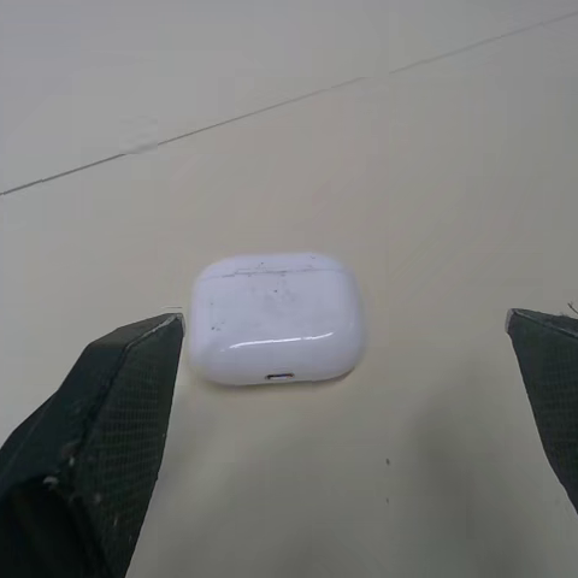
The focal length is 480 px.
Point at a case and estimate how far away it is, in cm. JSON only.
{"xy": [276, 318], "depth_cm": 13.8}
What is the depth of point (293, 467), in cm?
12.7
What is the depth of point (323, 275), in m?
0.149
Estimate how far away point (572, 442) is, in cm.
7.7
